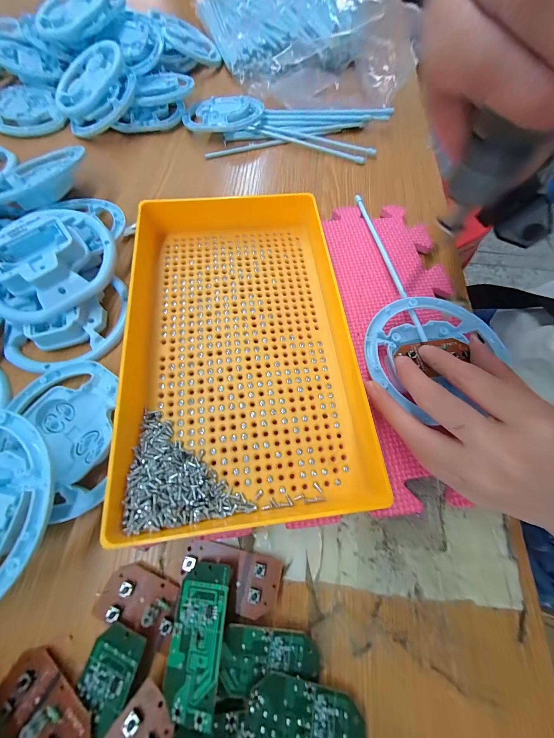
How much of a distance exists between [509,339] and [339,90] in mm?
434

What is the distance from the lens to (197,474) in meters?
0.15

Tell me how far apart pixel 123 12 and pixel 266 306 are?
0.47 meters

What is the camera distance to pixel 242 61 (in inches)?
14.71

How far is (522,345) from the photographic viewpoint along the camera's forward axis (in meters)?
0.25

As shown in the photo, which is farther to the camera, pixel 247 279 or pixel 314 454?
pixel 247 279

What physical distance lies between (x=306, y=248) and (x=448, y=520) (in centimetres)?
24.1

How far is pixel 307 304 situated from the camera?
0.21 metres

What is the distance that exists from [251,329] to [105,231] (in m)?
0.15

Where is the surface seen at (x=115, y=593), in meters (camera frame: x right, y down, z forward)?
(-0.094, 0.130, 0.144)

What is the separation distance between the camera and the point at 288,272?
218mm

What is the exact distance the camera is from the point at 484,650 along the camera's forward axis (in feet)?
0.48

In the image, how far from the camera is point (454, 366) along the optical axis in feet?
0.52

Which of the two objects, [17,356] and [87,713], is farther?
[17,356]

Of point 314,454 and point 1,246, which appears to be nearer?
point 314,454

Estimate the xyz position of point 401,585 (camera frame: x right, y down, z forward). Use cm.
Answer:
(7.7, 13.5, 15.4)

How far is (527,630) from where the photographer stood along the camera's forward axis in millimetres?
149

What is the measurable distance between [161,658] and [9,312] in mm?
250

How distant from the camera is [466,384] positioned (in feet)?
0.49

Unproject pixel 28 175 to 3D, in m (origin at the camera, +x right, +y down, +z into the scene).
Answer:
(-0.260, -0.203, 0.260)

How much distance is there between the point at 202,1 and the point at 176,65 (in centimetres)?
19.1

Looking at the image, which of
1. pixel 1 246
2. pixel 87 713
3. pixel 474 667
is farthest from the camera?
pixel 1 246

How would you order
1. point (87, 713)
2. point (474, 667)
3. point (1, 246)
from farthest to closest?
point (1, 246)
point (474, 667)
point (87, 713)
